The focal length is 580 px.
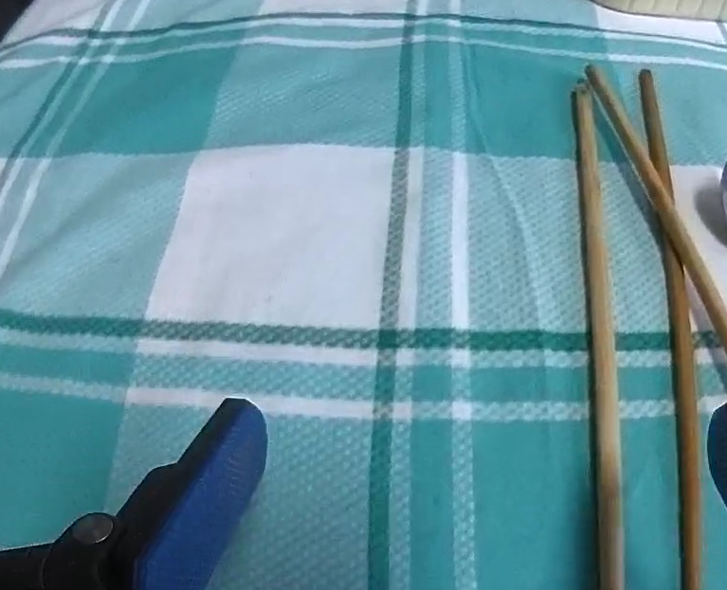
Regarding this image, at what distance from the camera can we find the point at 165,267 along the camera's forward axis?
19.4 centimetres

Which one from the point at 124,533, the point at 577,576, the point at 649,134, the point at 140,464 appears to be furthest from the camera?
the point at 649,134

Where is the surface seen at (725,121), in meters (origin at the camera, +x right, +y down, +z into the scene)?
(0.159, -0.077, 0.216)

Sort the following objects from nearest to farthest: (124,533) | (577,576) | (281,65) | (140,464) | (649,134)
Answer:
(124,533) → (577,576) → (140,464) → (649,134) → (281,65)

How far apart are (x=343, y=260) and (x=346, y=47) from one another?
119mm

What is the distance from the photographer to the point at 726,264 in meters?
0.178

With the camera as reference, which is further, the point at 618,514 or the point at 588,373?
the point at 588,373

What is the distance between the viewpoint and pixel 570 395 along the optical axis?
16.0 centimetres

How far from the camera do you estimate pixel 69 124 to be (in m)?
0.240

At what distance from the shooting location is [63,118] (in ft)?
0.794

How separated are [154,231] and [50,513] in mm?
104

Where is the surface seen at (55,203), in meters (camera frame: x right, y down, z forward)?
(-0.128, -0.034, 0.214)

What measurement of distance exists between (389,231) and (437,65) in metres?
0.094

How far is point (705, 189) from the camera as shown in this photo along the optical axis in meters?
0.197

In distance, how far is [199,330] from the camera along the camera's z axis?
0.593ft

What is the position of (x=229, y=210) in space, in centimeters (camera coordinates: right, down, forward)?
(-4.9, -2.9, 20.6)

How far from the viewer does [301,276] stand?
18.9 centimetres

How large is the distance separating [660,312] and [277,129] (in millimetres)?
159

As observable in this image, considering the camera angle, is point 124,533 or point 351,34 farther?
point 351,34

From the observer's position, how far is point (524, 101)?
0.227 metres

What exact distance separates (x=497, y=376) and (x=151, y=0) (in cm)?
28.2

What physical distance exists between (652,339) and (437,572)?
0.317 ft
